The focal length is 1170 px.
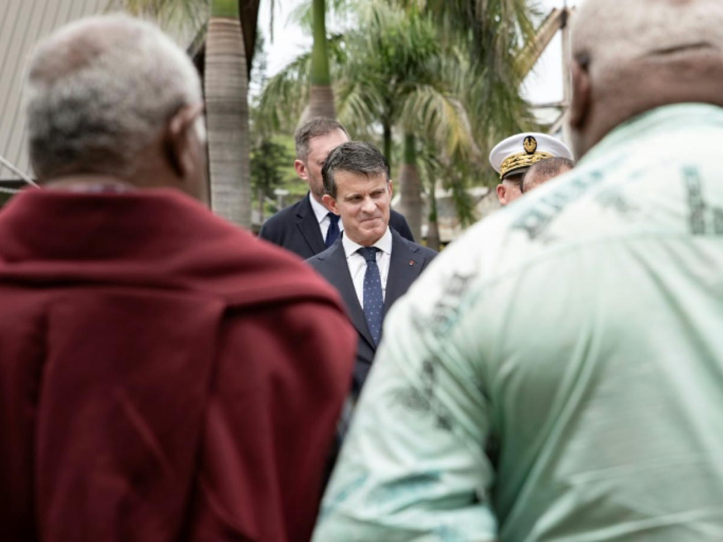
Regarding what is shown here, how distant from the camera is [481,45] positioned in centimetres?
1379

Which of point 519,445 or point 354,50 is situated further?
point 354,50

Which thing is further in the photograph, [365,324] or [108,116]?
[365,324]

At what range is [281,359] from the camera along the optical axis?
80.3 inches

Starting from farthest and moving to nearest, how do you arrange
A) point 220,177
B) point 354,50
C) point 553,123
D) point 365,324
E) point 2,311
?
1. point 553,123
2. point 354,50
3. point 220,177
4. point 365,324
5. point 2,311

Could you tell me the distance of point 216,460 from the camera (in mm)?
1968

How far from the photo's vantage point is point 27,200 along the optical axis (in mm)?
2064

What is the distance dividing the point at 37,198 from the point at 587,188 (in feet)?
3.11

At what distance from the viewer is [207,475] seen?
1977 millimetres

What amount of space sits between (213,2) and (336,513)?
10.2 metres

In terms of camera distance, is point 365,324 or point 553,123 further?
point 553,123

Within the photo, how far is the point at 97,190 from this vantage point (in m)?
2.06

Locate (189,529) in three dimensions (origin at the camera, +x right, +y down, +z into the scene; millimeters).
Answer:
(-290, 437, 1978)

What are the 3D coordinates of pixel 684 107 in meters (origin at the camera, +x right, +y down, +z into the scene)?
(0.52, -0.26, 1.86)

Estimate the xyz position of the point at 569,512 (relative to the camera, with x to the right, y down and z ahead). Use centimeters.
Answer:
(31, 36, 172)

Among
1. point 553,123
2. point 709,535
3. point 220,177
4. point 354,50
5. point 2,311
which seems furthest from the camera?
point 553,123

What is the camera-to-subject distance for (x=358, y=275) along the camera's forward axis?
5.55 m

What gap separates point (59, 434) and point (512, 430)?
0.76m

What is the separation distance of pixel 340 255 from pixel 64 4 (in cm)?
1664

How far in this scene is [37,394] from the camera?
2.01m

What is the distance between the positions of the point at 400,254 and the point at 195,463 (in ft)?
12.0

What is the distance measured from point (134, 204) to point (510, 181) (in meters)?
4.65

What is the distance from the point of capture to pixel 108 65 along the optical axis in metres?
2.03
